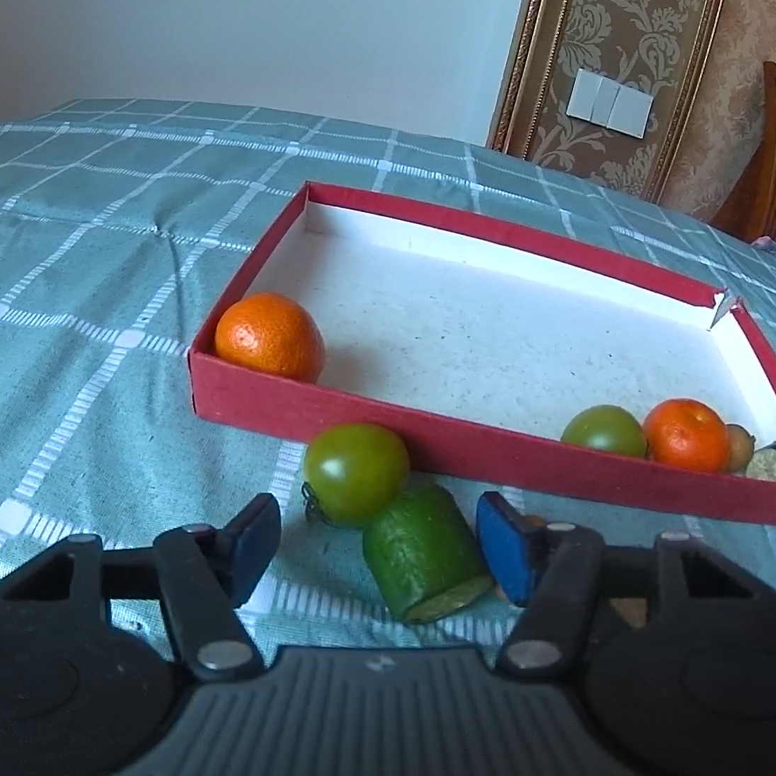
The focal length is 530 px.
Which direction, as seen by the camera, would carry the green fruit at [605, 428] toward the orange at [264, 333] rather than away from it: left or right?
=> left
Which side of the green fruit at [605, 428], right or left in the camera view, faces away from the orange at [264, 333]?
=> right
